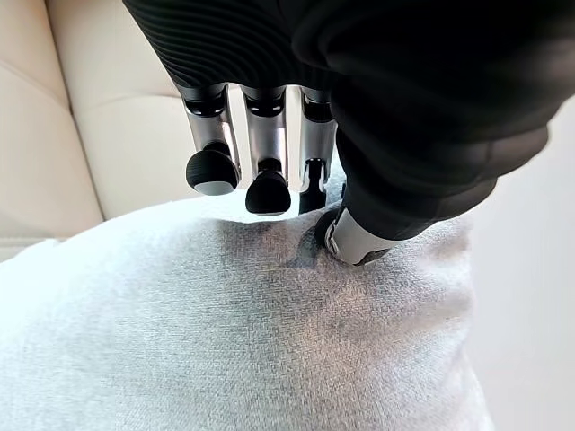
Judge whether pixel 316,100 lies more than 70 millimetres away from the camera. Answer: yes
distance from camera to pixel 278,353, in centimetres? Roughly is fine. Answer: around 11 centimetres
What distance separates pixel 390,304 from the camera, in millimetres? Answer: around 115 millimetres
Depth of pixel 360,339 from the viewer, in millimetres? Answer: around 110 millimetres
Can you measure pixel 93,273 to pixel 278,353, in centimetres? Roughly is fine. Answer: around 9 centimetres
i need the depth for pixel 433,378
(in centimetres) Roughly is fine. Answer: around 11 centimetres
